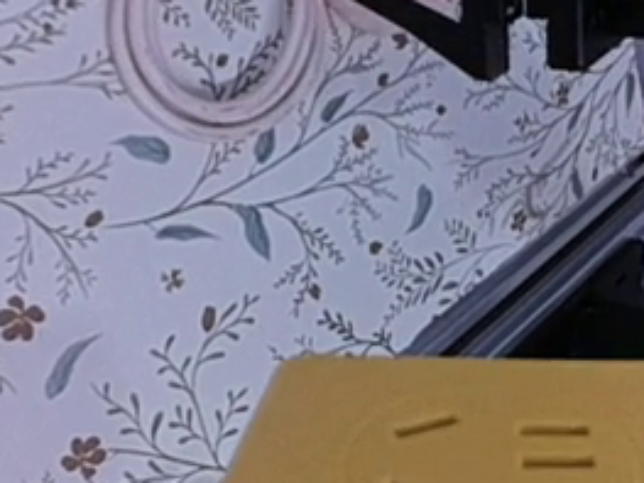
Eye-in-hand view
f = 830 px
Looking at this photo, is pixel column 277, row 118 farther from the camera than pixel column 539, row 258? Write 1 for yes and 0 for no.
0

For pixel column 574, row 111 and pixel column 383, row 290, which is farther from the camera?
pixel column 574, row 111

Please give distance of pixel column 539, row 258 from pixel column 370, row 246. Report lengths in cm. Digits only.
15.3

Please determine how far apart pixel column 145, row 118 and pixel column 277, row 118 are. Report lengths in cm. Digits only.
6.8

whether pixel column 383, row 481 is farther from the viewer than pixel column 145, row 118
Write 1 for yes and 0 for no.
0

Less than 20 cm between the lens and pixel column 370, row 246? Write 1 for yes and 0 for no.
0

